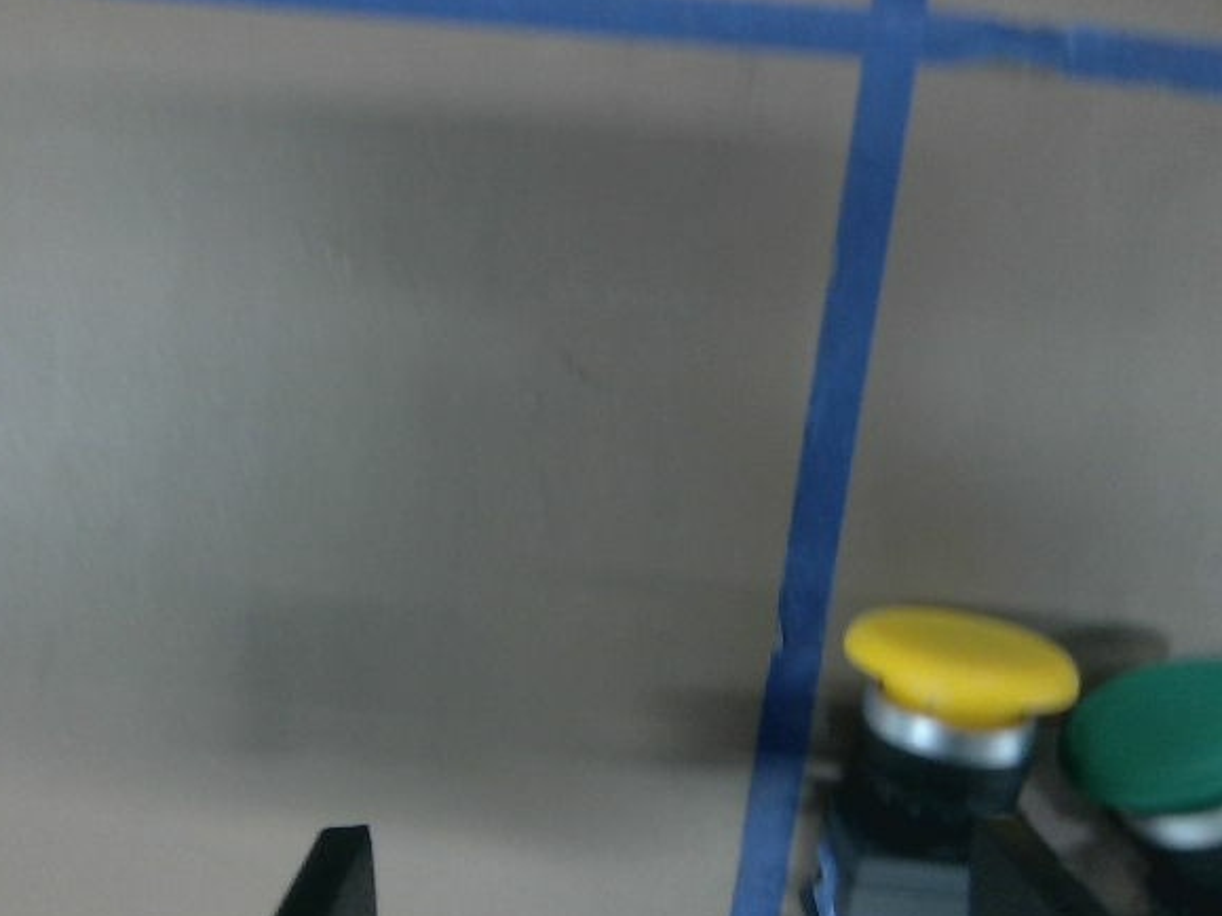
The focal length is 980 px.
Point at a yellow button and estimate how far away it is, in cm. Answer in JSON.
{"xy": [969, 670], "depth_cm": 18.0}
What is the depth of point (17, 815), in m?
0.21
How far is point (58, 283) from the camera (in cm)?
19.6
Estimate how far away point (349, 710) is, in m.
0.20
